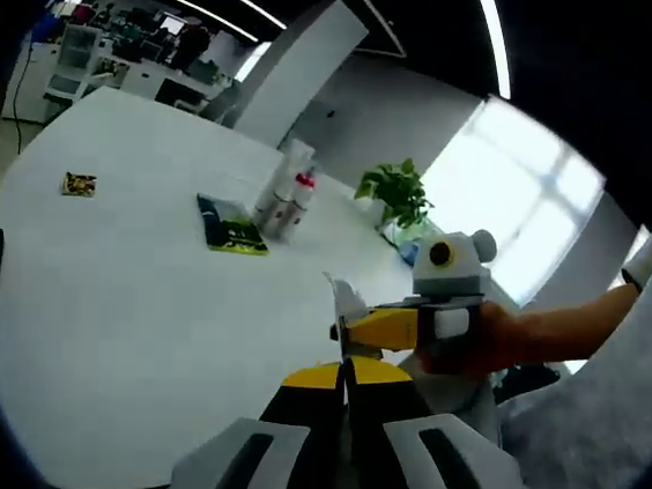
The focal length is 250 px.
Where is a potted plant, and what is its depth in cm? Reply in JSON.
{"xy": [393, 184], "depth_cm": 112.5}
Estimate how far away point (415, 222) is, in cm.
119.0
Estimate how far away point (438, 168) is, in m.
2.352
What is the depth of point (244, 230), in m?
0.412
